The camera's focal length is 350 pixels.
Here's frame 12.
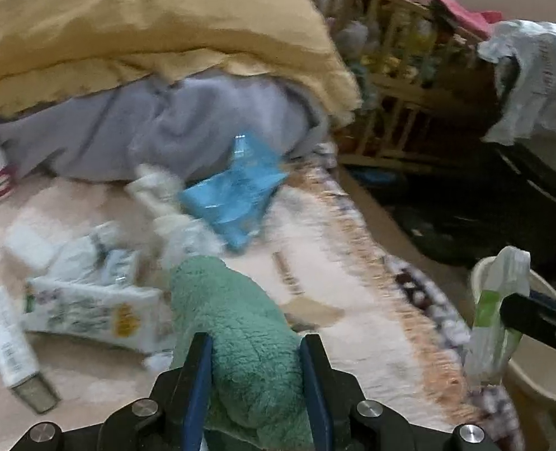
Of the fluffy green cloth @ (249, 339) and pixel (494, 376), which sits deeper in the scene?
pixel (494, 376)
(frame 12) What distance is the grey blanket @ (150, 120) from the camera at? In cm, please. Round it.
about 37 centimetres
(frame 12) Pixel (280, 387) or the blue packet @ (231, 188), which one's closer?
pixel (280, 387)
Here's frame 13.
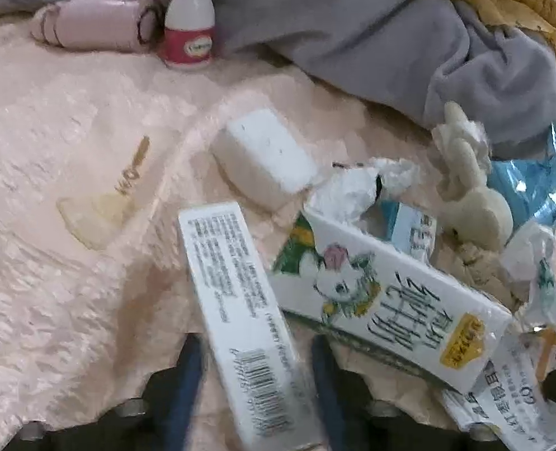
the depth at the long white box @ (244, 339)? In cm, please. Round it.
about 11 centimetres
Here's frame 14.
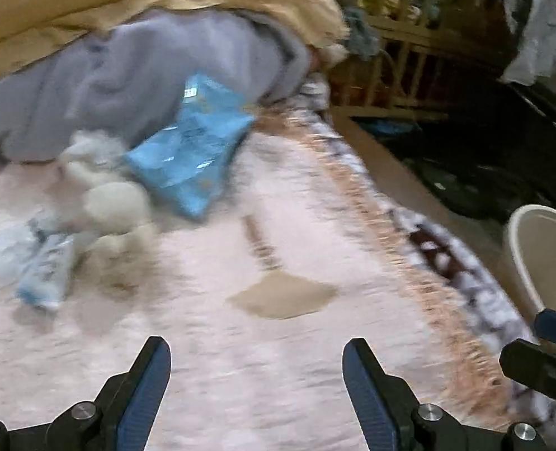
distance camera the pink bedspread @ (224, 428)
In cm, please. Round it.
about 16 centimetres
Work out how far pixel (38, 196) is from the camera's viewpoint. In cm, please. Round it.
about 30 centimetres
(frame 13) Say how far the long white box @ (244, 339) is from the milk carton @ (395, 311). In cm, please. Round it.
about 7 centimetres
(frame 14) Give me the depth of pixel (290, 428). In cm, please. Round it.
about 16 centimetres
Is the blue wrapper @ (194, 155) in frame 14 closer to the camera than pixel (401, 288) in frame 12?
yes
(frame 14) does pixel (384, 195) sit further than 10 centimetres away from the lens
yes
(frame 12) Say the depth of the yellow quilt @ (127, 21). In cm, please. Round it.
about 34 centimetres
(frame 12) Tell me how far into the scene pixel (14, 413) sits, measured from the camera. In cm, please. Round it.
about 18 centimetres
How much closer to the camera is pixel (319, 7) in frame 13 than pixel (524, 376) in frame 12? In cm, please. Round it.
4 centimetres
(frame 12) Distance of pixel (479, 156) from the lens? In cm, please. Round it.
about 117 centimetres
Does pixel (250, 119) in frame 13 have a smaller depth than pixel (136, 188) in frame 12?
yes
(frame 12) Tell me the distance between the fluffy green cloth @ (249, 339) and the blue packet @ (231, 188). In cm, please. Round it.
about 27 centimetres
